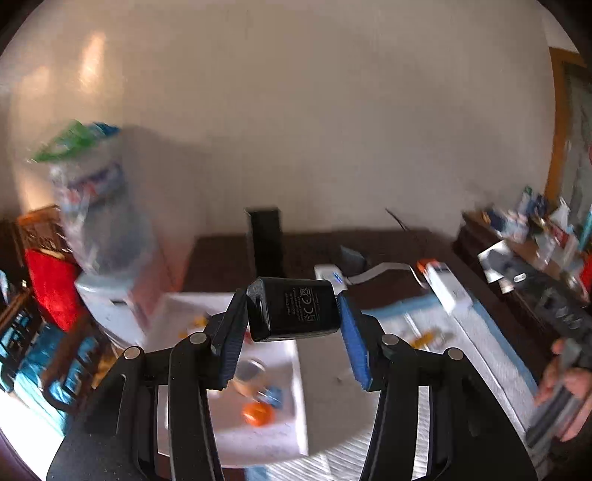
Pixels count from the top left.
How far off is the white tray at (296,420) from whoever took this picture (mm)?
About 251 mm
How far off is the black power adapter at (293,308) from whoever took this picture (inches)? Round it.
About 4 in
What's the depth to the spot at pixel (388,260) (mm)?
About 616 mm
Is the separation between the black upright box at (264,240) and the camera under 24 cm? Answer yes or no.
No
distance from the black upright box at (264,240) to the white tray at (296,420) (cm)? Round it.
About 36 cm
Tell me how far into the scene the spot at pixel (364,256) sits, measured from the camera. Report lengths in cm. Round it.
About 57 cm
